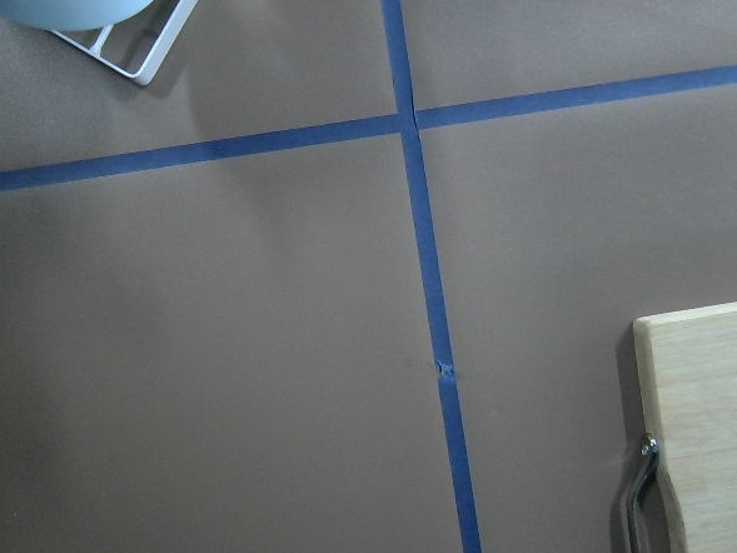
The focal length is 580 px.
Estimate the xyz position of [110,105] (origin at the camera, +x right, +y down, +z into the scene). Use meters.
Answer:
(-0.134, -0.089, 0.304)

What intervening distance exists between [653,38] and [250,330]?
0.266m

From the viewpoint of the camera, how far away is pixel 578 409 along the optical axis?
1.026 feet

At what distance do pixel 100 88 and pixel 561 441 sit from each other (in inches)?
12.07

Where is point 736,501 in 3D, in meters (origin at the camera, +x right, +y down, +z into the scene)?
(0.194, 0.118, 0.301)

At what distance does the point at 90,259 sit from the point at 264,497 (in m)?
0.155

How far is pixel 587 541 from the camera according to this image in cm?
31.4

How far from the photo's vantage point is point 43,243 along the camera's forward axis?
305mm

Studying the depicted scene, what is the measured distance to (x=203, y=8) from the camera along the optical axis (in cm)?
30.5

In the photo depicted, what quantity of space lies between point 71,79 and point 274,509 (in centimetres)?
24.9

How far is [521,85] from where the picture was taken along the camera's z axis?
309 mm

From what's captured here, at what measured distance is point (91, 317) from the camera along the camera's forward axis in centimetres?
30.7

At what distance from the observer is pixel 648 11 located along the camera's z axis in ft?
1.014

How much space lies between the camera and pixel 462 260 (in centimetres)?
31.0

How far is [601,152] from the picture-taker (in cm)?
31.0

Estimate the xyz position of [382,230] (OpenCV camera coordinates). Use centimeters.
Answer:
(0.7, -2.4, 30.9)

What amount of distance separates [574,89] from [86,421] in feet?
1.025

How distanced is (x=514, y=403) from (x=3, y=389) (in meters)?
0.271
